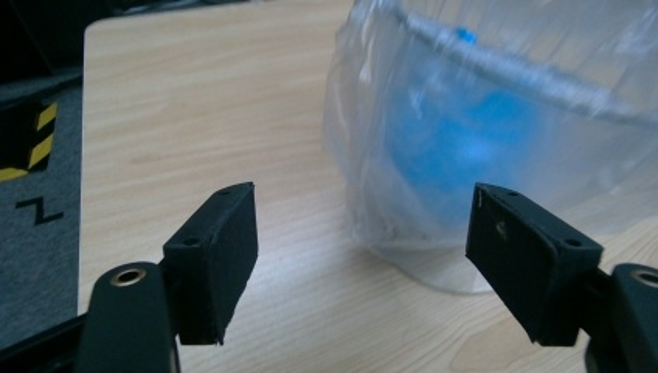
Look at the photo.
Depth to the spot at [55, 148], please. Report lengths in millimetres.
1026
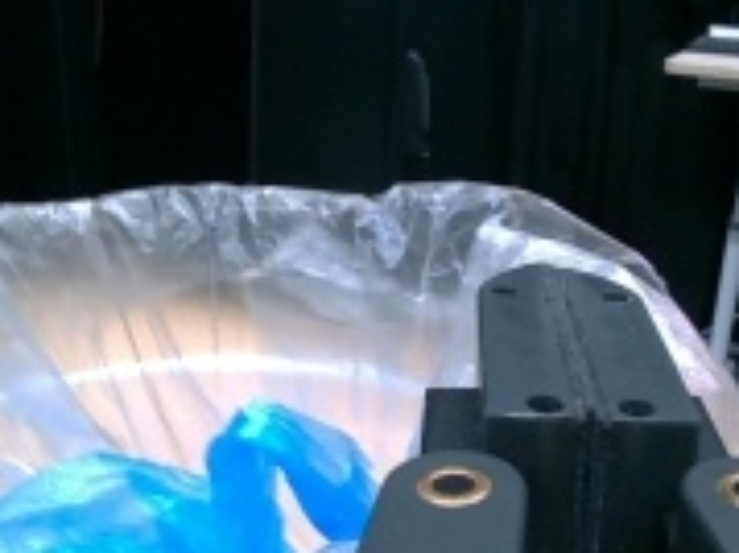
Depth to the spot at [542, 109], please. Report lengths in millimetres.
2126
